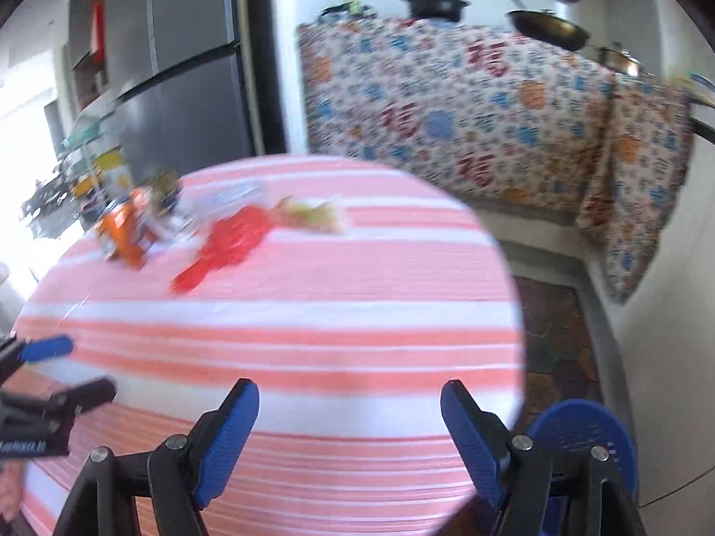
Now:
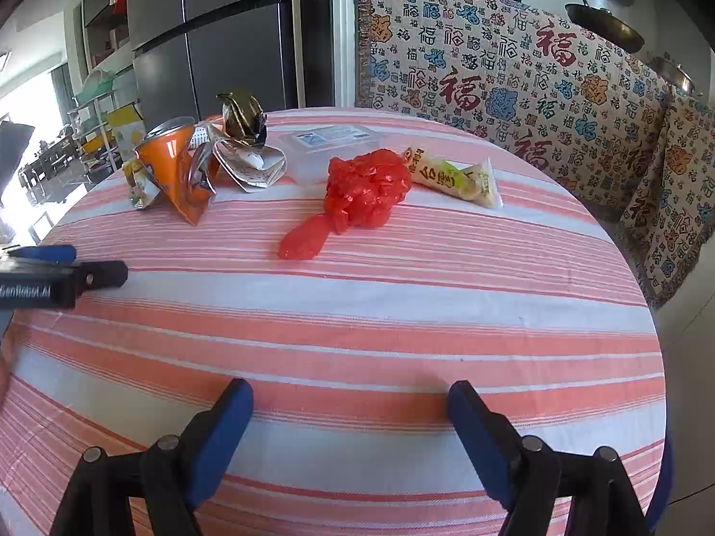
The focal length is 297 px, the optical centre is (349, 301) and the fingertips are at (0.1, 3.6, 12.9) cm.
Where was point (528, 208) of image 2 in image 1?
[385, 227]
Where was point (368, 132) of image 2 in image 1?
[258, 187]
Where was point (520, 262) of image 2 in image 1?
[348, 275]
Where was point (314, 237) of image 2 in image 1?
[195, 275]
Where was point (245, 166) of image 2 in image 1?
[170, 226]
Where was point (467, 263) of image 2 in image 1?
[298, 281]
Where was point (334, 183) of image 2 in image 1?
[210, 236]
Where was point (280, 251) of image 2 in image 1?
[173, 287]
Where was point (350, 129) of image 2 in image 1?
[246, 187]
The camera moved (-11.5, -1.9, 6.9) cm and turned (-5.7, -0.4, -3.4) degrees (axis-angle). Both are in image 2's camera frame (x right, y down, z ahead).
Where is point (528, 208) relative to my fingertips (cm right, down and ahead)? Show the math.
In image 1: (385, 227)
Lens distortion: too large to triangulate
Depth ≈ 22.8 cm
Right of the camera ≈ 16.6 cm
Down from the camera ≈ -8.7 cm
Offset = (right, down, depth) - fingertips = (16.6, -8.7, 22.8) - (0.1, 3.6, 12.9) = (16.5, -12.3, 9.9) cm
Between the fingers? no
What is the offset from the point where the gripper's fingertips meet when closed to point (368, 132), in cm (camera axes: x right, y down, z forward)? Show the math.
In image 1: (258, 187)
Lens distortion: too large to triangulate
Depth ≈ 24.5 cm
Right of the camera ≈ 1.8 cm
Down from the camera ≈ -15.9 cm
Offset = (right, down, depth) - fingertips = (1.8, -15.9, 24.5) - (0.1, 3.6, 12.9) = (1.7, -19.5, 11.6) cm
Between the fingers? no
